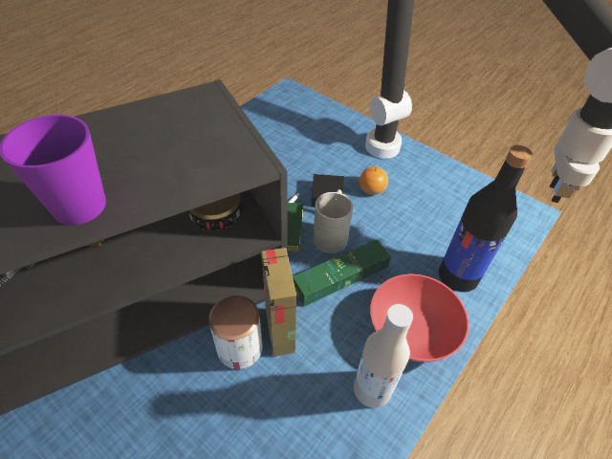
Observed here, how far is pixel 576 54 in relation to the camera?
3.187 m

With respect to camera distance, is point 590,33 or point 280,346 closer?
point 590,33

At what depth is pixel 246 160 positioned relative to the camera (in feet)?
2.005

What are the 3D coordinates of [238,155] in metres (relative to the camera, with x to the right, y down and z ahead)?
(-0.092, -0.101, 0.617)

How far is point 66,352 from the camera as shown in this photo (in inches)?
28.62

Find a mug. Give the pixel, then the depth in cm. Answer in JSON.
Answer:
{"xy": [332, 229], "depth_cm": 82.7}

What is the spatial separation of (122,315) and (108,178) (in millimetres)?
291

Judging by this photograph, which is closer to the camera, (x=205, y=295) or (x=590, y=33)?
(x=590, y=33)

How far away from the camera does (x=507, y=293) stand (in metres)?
0.836

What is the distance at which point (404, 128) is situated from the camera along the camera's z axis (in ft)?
8.487

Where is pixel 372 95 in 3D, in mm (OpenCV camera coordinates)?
(410, -828, 2793)

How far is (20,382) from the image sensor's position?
69.4 centimetres

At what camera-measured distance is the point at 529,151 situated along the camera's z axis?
24.80 inches

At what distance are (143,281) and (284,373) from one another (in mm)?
263

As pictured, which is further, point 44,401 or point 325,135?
point 325,135

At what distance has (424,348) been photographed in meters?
0.755

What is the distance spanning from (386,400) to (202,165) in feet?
1.430

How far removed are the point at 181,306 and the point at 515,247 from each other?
2.150 ft
